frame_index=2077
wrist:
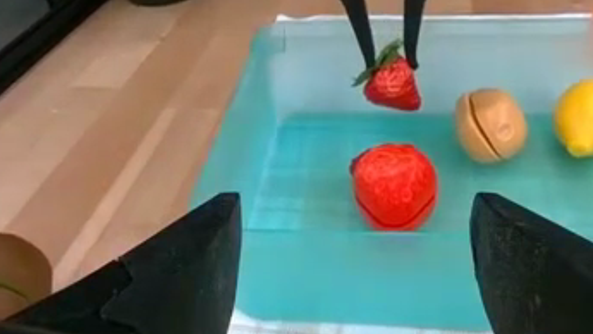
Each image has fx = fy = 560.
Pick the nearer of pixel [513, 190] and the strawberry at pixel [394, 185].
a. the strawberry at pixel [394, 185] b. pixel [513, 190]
a
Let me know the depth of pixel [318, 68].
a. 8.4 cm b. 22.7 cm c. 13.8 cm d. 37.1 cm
d
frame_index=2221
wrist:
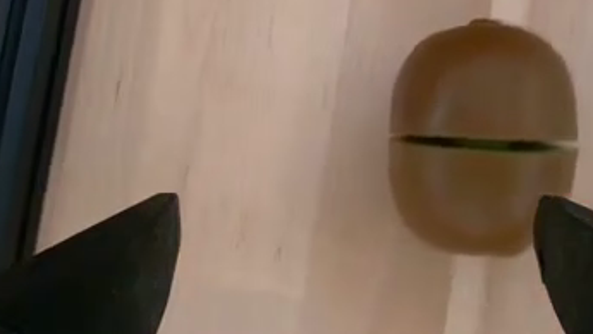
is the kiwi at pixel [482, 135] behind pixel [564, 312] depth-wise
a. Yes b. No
a
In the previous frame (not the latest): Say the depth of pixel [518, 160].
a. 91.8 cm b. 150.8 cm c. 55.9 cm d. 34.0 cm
d
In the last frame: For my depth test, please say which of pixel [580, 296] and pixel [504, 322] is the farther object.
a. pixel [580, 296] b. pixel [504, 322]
b
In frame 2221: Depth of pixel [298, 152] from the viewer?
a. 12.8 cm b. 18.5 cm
b
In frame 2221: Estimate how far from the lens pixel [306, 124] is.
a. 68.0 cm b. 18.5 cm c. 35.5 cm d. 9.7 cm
b
